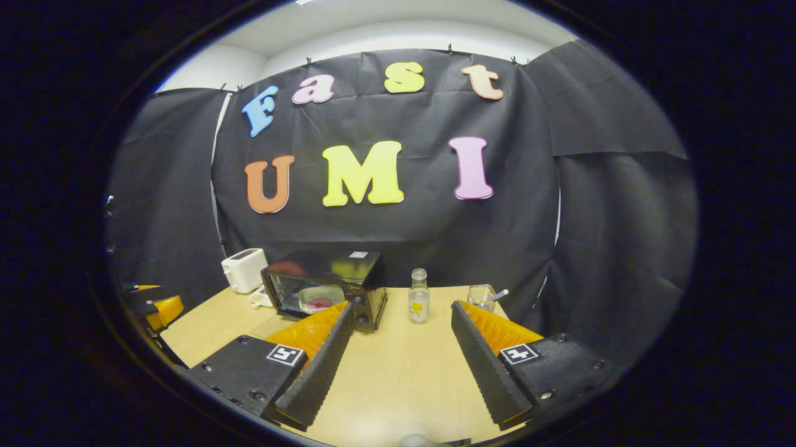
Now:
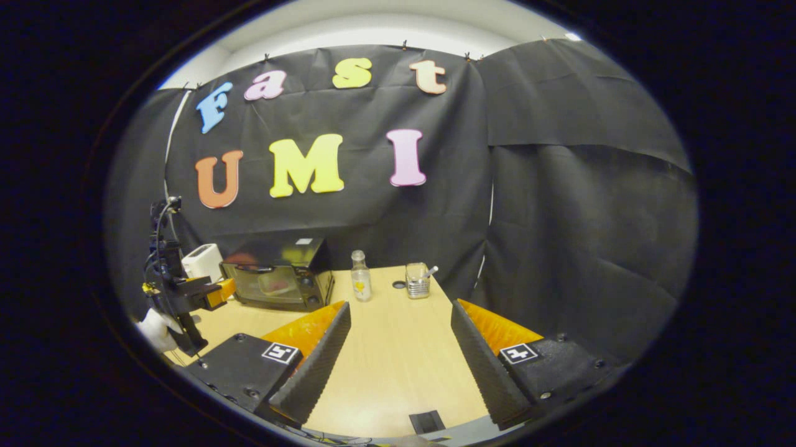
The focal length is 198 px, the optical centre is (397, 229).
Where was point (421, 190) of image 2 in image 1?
[488, 204]
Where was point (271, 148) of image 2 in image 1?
[324, 154]
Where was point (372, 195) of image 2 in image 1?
[434, 208]
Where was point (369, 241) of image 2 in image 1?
[431, 258]
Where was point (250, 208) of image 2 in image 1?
[301, 216]
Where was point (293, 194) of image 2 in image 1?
[348, 204]
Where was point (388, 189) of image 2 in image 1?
[453, 202]
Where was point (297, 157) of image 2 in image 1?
[353, 164]
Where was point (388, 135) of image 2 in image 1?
[450, 143]
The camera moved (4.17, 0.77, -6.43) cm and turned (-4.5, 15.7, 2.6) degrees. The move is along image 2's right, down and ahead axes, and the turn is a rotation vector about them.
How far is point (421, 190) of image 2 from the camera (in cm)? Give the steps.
Match in image 1: (488, 204)
Lens distortion: small
With the camera's turn undone = (488, 204) rotated by (4.5, -15.7, -2.6) degrees = (428, 188)
Parallax in x = 428 - 421 = 7 px, too small to triangulate
Depth by eye ≈ 86.9 cm
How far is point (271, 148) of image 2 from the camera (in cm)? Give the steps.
Match in image 1: (324, 154)
Lens distortion: too large to triangulate
Depth by eye ≈ 71.4 cm
